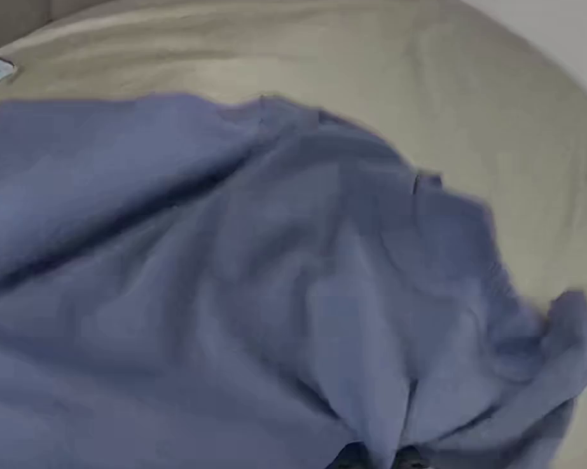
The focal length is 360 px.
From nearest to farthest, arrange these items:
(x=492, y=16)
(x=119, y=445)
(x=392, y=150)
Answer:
(x=119, y=445) < (x=392, y=150) < (x=492, y=16)

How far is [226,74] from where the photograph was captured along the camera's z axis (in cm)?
28.4

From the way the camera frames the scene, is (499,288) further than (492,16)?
No

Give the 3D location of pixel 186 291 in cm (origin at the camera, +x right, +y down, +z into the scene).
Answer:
(-5.2, 2.5, 17.0)

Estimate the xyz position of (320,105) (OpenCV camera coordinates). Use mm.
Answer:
(18, -105, 283)

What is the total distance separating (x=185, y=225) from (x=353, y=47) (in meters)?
0.292

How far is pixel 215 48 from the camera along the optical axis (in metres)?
0.306

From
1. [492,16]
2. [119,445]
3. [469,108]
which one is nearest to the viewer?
[119,445]

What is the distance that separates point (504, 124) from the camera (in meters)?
0.364

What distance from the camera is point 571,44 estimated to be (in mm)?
657

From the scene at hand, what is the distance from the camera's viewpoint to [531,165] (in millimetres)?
329

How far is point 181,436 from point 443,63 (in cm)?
47.9

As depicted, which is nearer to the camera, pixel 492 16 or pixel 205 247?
pixel 205 247

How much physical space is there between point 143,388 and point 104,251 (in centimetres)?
7.0

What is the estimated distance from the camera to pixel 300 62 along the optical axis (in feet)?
1.046

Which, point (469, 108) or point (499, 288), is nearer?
point (499, 288)

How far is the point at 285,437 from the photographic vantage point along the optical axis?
14.2 cm

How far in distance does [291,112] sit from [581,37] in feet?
2.930

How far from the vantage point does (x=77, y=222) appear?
0.569 ft

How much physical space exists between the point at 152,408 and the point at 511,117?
464mm

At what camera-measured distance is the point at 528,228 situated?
0.265m

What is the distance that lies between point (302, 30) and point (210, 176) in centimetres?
24.8

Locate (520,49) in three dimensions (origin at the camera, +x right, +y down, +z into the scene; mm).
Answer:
(468, -443, 640)
